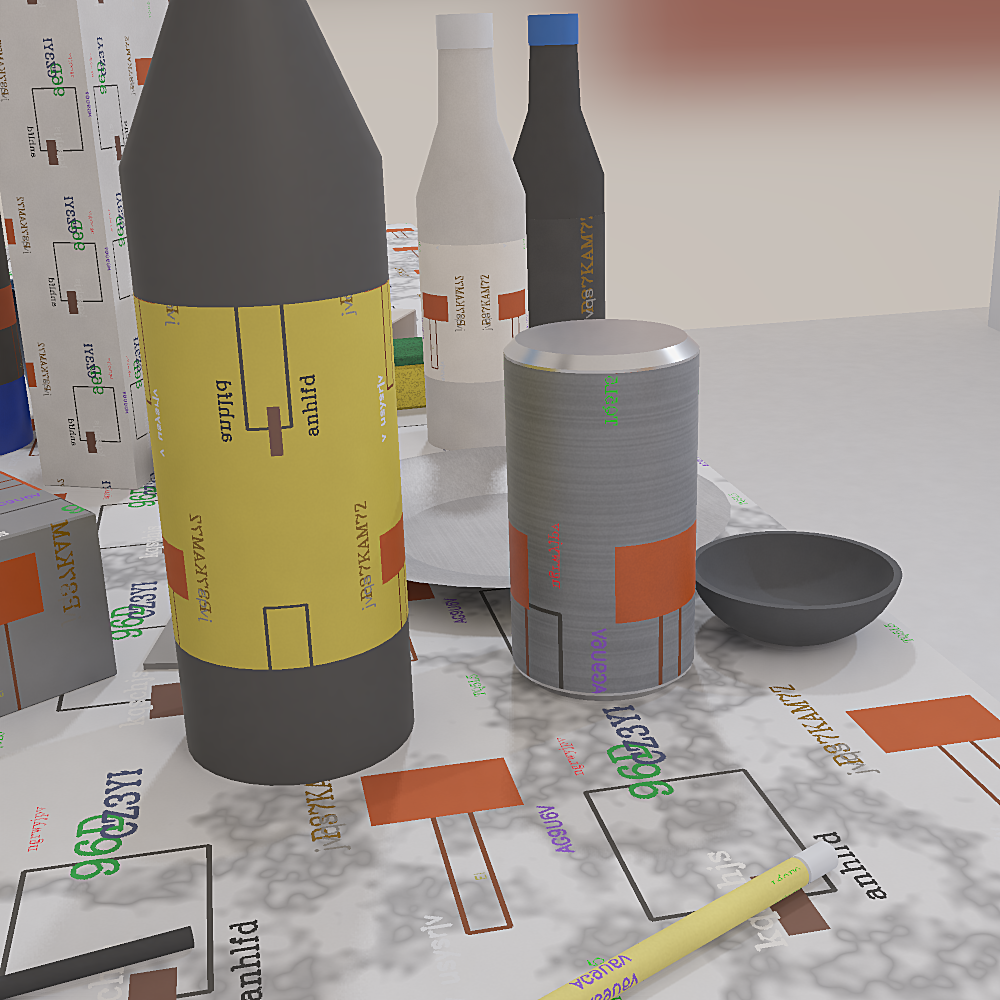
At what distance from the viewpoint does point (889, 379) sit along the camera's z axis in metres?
4.560

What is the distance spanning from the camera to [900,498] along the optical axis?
3.402 meters

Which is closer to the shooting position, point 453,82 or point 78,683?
point 78,683

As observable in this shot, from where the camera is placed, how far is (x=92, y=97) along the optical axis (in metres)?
0.641

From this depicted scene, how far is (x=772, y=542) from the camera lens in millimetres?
543

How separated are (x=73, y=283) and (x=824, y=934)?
49.6cm

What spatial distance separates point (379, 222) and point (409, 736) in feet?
0.552

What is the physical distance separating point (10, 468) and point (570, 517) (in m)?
0.428

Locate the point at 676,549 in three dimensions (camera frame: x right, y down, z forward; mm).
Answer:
(59, 17, 451)

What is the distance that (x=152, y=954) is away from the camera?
1.103 feet

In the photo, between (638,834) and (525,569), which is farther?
(525,569)

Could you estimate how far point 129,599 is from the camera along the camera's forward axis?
1.846 ft

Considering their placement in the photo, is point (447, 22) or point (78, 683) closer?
point (78, 683)

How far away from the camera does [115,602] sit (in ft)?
1.837

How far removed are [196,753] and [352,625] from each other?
0.235 feet

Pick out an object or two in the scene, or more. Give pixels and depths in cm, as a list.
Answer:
- can [602,505]: 43.6 cm

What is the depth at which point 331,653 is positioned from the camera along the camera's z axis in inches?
16.00

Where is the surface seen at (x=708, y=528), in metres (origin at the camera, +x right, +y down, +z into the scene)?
(0.090, 0.012, 0.579)
